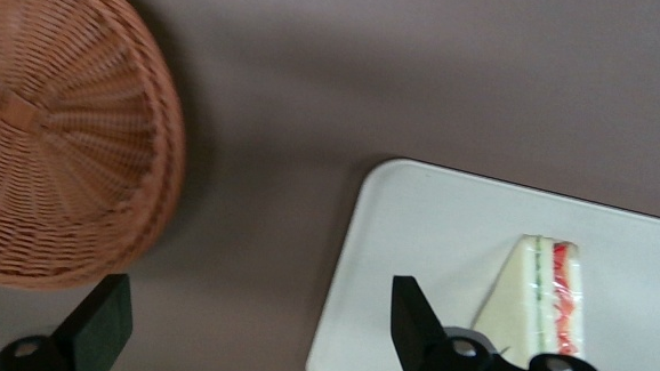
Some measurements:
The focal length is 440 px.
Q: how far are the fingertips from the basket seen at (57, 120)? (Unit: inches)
11.0 inches
